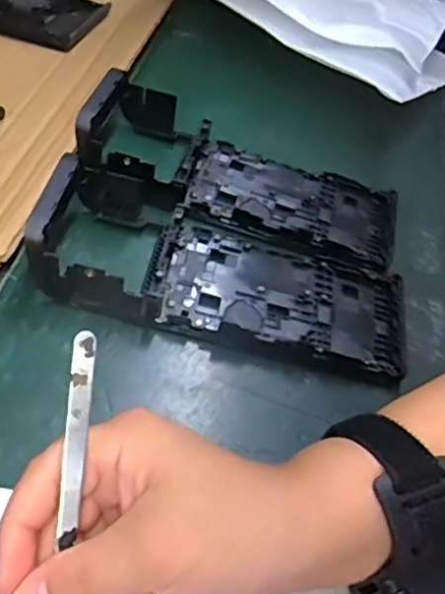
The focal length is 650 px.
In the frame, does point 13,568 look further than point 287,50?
No

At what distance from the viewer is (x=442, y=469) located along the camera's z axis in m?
0.263

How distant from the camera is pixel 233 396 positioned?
1.162 ft

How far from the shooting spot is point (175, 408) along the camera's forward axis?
339 mm

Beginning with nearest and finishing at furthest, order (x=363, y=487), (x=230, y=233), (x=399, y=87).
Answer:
(x=363, y=487), (x=230, y=233), (x=399, y=87)

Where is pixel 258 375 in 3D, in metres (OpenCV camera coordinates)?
(0.019, 0.041, 0.365)

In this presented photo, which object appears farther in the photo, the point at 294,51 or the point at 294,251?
the point at 294,51

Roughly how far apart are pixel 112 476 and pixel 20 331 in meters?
0.137

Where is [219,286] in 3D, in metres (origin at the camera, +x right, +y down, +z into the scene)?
(-0.002, -0.007, 0.387)

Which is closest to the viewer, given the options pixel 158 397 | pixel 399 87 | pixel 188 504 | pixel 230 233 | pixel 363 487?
pixel 188 504

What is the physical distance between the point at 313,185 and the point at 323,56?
10.5 centimetres

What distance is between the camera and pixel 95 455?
245 mm

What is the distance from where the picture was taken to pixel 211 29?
54.1cm

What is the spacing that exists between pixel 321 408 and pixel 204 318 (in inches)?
3.07

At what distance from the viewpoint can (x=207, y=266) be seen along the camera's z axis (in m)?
0.394

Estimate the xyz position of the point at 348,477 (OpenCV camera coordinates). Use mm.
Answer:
(46, 66, 259)

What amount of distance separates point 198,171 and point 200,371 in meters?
0.156

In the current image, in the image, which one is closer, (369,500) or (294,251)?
(369,500)

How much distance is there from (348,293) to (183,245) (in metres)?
0.104

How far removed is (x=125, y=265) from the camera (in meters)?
0.394

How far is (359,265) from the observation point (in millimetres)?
418

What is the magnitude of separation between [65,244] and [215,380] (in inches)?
4.85

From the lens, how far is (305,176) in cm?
46.9
